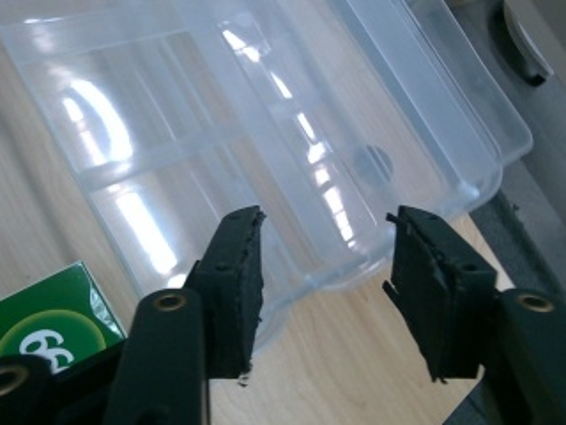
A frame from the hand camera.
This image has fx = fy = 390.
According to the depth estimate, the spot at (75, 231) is 30.9 centimetres from the camera.
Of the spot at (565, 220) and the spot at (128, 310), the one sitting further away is the spot at (565, 220).
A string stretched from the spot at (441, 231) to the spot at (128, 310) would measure 27.7 centimetres.
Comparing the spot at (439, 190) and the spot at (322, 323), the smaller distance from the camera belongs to the spot at (322, 323).
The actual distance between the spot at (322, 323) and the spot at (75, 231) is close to 22.4 centimetres.
